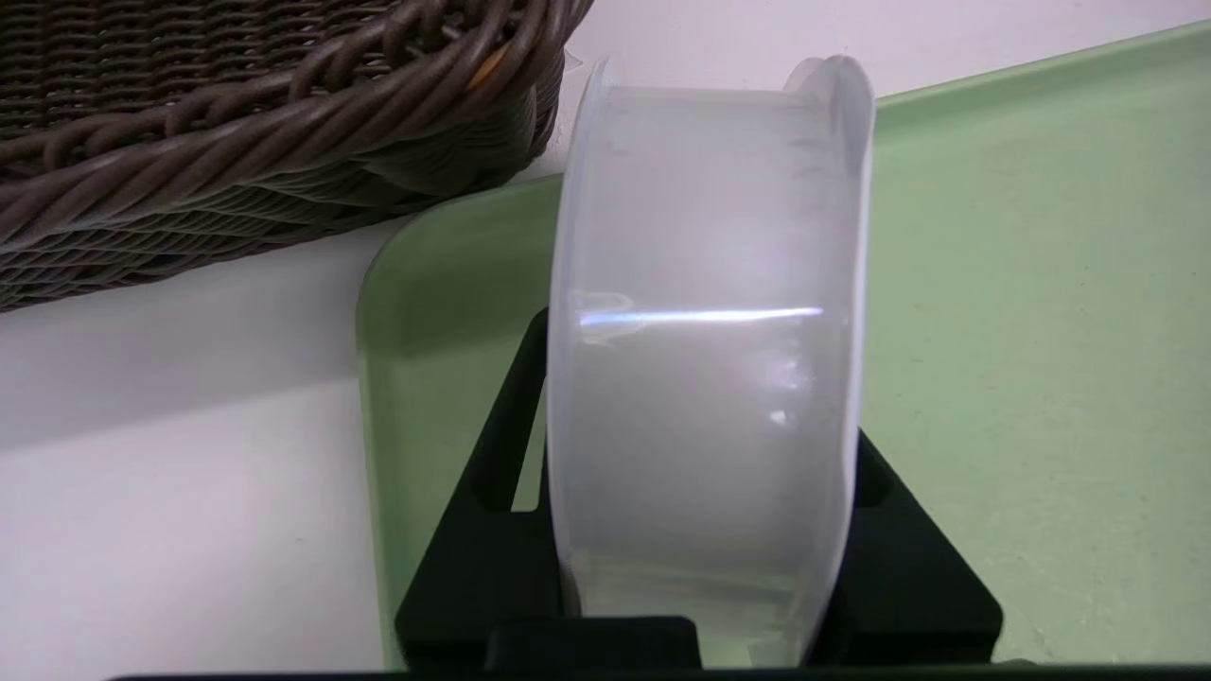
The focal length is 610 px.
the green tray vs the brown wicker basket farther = green tray
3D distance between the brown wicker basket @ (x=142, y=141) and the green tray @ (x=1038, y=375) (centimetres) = 20
